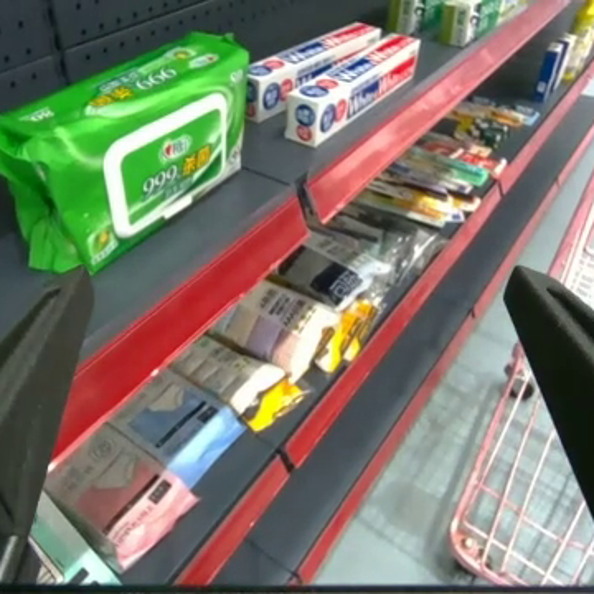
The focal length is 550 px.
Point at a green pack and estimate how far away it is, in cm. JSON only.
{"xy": [131, 149], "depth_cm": 34.2}
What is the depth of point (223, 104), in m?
0.398
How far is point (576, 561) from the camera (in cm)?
112.9
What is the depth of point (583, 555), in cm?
112.8
